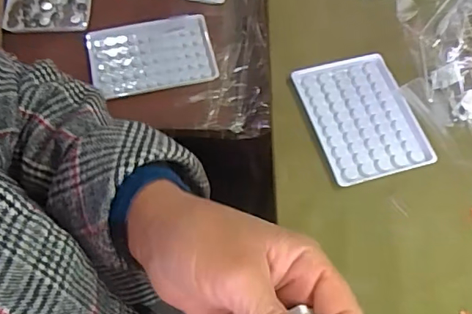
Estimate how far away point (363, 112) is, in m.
0.459
